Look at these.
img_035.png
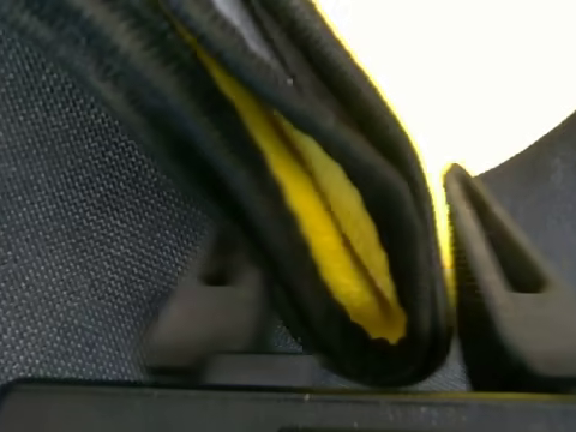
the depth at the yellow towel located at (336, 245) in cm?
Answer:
8.4 centimetres.
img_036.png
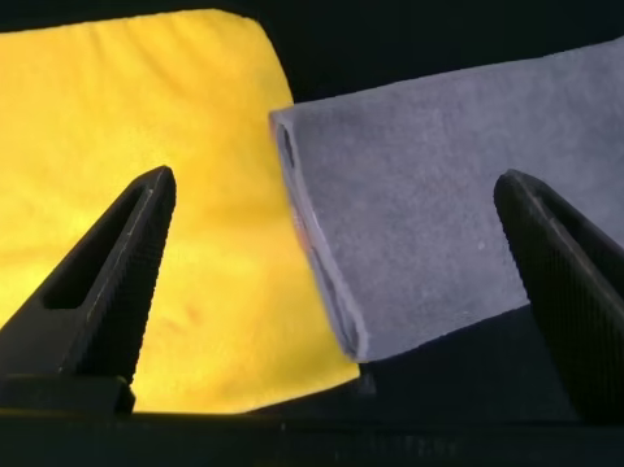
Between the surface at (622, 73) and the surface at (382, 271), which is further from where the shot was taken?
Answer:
The surface at (622, 73).
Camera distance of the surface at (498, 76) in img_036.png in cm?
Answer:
33.7 centimetres.
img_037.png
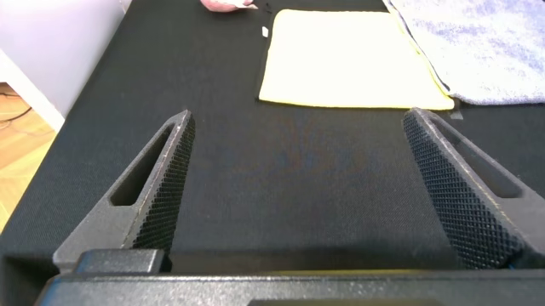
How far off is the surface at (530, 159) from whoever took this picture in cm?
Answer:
35.8 centimetres.
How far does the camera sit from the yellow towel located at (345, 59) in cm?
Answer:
48.2 centimetres.
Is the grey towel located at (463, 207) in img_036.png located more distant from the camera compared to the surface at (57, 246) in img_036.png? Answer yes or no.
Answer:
Yes.
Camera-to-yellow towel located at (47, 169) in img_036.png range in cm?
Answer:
24.4 centimetres.
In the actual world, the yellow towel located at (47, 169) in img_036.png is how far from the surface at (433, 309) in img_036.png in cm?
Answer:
26.3 centimetres.
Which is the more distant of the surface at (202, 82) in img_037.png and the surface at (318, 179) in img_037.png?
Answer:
The surface at (202, 82) in img_037.png.
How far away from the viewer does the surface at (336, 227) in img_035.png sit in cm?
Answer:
8.3 centimetres.
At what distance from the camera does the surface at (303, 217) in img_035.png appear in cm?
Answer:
8.4 centimetres.
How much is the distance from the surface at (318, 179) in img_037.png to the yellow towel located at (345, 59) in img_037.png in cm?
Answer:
24.9 centimetres.
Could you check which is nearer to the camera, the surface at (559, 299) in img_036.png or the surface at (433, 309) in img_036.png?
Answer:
The surface at (559, 299) in img_036.png.
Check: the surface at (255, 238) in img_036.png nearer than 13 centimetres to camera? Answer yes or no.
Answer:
No.
